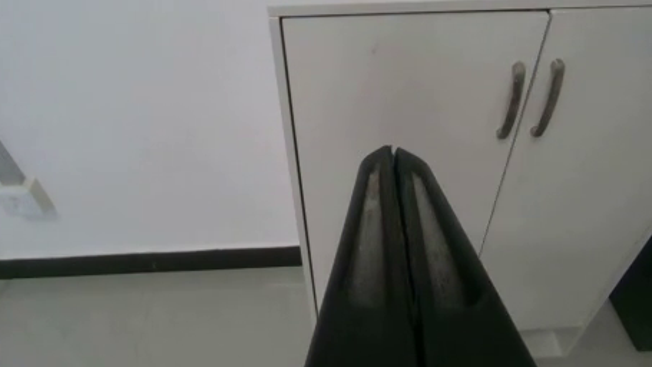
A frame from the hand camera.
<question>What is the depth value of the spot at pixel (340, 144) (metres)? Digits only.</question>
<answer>0.468</answer>
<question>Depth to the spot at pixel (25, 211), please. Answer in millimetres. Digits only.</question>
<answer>885</answer>
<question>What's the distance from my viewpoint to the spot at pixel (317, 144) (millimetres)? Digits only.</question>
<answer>467</answer>
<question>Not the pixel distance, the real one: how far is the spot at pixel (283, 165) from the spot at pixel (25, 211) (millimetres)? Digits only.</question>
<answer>478</answer>
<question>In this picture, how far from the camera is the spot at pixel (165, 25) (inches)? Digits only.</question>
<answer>25.9</answer>
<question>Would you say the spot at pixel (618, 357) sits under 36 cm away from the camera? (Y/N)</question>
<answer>N</answer>
